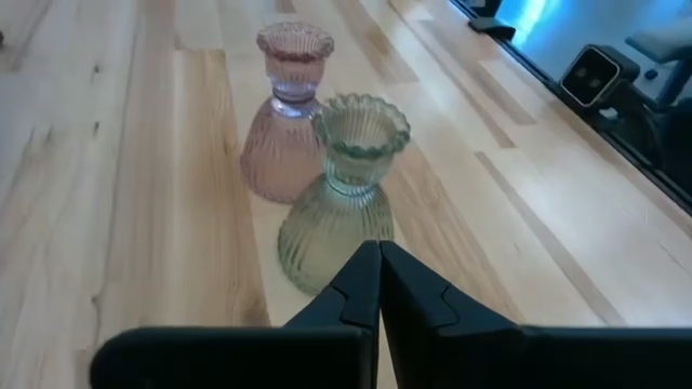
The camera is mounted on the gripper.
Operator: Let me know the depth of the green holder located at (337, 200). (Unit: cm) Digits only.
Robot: 16.2
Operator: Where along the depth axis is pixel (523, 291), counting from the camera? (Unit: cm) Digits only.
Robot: 21.1
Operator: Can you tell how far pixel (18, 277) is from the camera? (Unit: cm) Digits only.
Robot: 17.5
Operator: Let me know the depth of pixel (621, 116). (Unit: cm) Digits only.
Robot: 33.2
